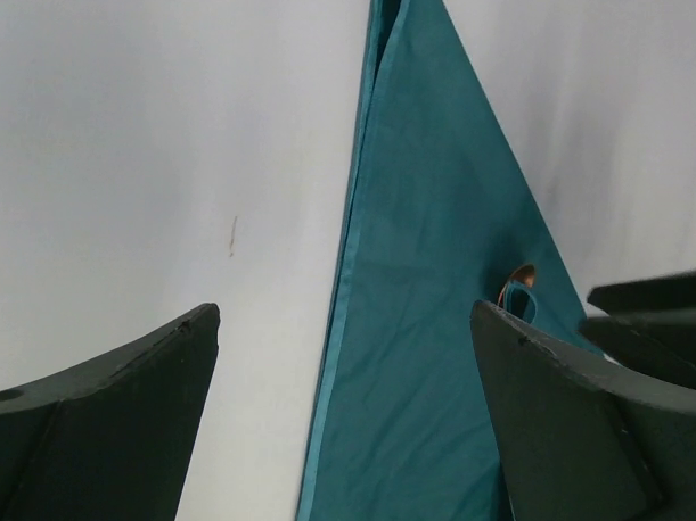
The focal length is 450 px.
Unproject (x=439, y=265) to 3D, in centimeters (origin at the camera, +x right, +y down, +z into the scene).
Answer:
(6.9, 0.3, 33.6)

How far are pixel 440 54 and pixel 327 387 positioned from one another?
24.8cm

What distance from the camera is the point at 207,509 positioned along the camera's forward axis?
0.284 m

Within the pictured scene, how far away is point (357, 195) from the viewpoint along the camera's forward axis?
0.302m

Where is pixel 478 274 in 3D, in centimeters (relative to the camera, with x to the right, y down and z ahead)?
(10.4, 1.0, 35.3)

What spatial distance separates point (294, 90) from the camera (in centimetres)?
27.9

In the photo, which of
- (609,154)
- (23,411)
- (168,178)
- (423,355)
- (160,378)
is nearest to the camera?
(23,411)

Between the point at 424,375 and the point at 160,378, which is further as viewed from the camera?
the point at 424,375

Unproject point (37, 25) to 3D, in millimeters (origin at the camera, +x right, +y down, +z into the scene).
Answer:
(-158, -119, 223)

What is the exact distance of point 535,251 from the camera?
1.227 ft

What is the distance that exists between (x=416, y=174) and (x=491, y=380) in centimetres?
21.4

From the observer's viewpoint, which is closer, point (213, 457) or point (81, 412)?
point (81, 412)

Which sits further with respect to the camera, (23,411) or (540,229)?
(540,229)

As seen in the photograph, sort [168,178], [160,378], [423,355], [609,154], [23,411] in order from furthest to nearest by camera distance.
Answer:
[609,154] > [423,355] > [168,178] > [160,378] > [23,411]

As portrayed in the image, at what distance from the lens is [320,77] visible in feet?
0.935

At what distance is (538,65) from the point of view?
35.9 centimetres

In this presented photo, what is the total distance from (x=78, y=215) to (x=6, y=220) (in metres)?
0.032

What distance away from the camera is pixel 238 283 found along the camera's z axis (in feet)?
0.912

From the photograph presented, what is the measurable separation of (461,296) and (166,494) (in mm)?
275

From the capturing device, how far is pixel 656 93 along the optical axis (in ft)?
1.389

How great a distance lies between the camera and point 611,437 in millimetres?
71

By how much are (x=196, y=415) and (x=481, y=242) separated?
0.904 feet

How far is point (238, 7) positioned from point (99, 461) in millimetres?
261
